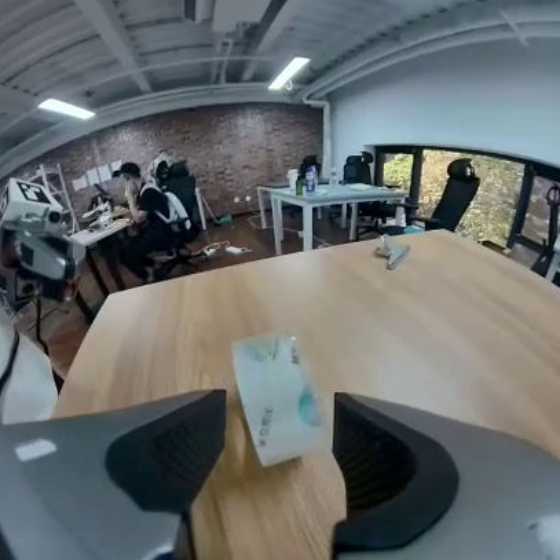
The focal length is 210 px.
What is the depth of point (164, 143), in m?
3.060
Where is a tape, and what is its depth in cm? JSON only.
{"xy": [277, 398], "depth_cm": 13.3}
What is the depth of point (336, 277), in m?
0.438
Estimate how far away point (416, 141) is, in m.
2.163
